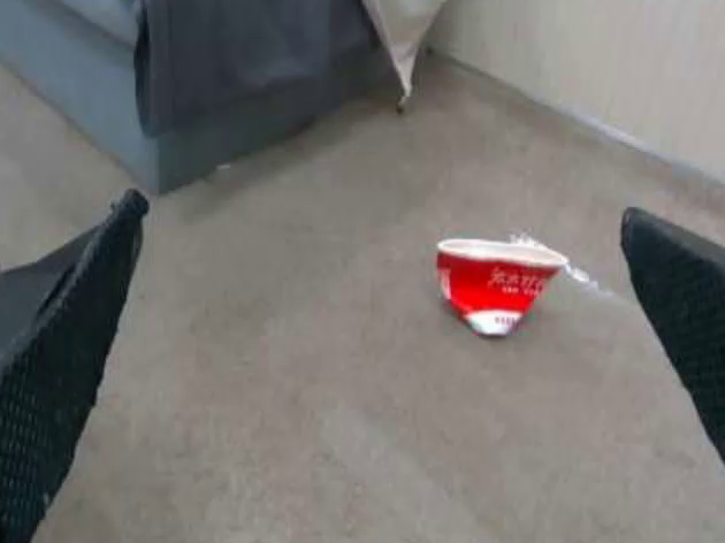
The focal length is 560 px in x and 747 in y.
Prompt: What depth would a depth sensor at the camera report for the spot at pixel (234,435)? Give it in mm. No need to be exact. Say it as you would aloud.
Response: five hundred sixty-eight millimetres

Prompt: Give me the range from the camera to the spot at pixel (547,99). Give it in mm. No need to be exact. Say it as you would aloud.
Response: one thousand two hundred ten millimetres

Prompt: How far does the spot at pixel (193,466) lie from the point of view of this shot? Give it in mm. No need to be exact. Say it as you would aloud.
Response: five hundred thirty-eight millimetres

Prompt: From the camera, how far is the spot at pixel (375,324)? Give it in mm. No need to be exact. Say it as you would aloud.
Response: seven hundred millimetres

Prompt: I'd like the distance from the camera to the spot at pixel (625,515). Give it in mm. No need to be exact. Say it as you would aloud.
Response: five hundred sixty-nine millimetres

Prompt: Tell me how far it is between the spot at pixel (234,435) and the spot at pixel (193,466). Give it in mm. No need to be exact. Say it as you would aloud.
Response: forty-seven millimetres

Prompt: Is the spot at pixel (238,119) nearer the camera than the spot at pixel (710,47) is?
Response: yes

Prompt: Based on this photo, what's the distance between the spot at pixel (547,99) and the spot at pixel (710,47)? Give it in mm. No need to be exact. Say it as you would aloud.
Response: three hundred three millimetres

